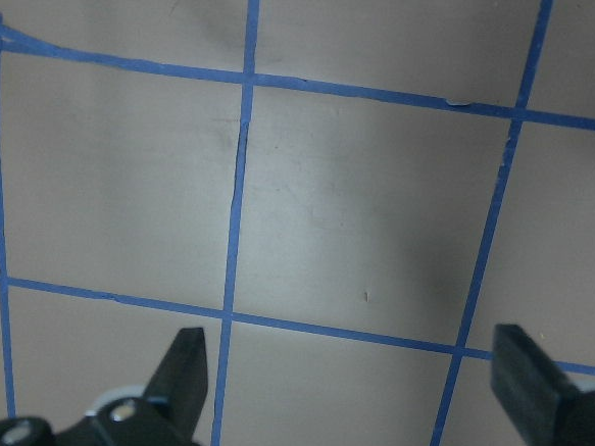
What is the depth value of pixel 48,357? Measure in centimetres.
~53.2 centimetres

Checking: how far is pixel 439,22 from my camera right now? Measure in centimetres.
~39.2 centimetres

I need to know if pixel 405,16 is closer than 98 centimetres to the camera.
yes

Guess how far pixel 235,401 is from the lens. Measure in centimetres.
~52.5 centimetres

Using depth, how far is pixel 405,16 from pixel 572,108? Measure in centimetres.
~16.3 centimetres

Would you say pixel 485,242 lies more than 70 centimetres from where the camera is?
no

